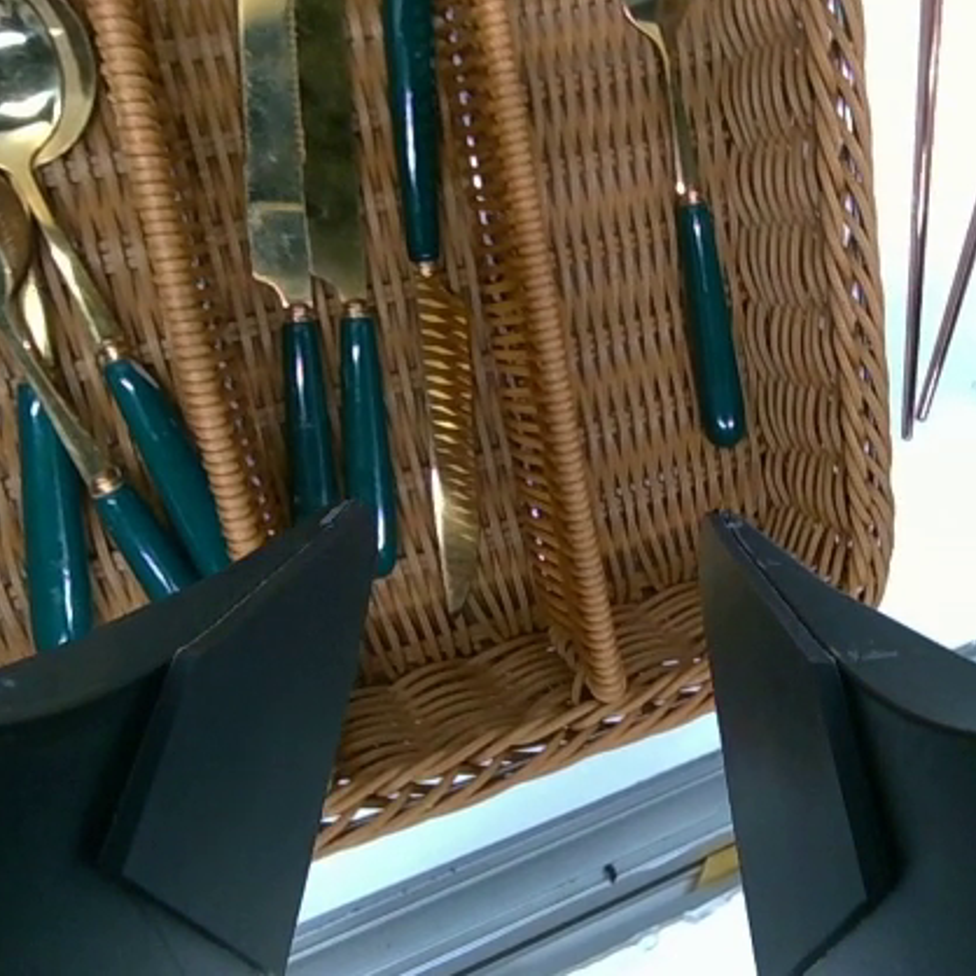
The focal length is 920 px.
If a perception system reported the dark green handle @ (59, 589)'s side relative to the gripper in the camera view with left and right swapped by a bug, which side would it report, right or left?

right

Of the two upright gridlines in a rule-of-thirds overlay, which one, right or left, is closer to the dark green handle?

left

